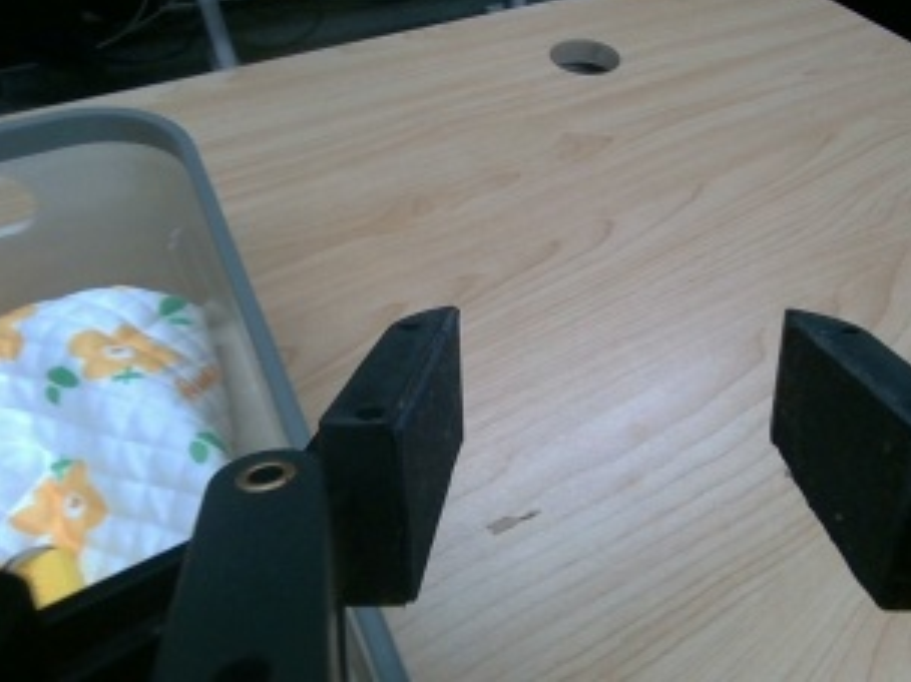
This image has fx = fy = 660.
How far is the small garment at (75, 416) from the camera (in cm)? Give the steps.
Actual span ≈ 8.6 cm
Edge pixels: (75, 295), (75, 557)
Span in the image = 557 - 295 = 262 px
Depth = focal length · actual span / span in the image = 660 · 8.6 / 262 = 21.7 cm
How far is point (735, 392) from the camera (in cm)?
27.6
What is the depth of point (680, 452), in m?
0.256
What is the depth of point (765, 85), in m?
0.445
